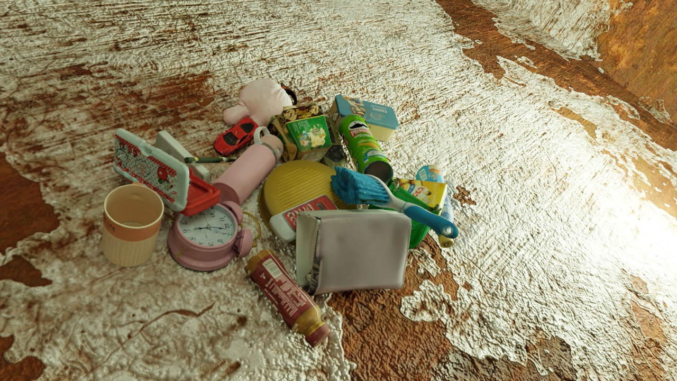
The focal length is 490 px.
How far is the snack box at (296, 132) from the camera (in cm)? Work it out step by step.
Edges: (268, 127), (328, 127)
Physical size parallel to the image plane ~ 13.1 cm
Size in the image = 328 - 268 = 60 px
Distance = focal length * physical size / size in the image = 490 * 13.1 / 60 = 107.0 cm
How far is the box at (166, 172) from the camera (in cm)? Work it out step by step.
Edges: (115, 134), (217, 202)
Physical size parallel to the image plane ~ 20.6 cm
Size in the image = sqrt((217 - 115)**2 + (202 - 134)**2) = 123 px
Distance = focal length * physical size / size in the image = 490 * 20.6 / 123 = 82.1 cm
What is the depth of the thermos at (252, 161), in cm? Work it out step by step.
Edges: (273, 135), (220, 202)
Physical size parallel to the image plane ~ 16.8 cm
Size in the image = sqrt((273 - 220)**2 + (202 - 135)**2) = 85 px
Distance = focal length * physical size / size in the image = 490 * 16.8 / 85 = 96.8 cm
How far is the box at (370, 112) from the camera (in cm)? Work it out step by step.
Edges: (331, 105), (397, 128)
Physical size parallel to the image plane ~ 17.7 cm
Size in the image = sqrt((397 - 331)**2 + (128 - 105)**2) = 70 px
Distance = focal length * physical size / size in the image = 490 * 17.7 / 70 = 123.9 cm
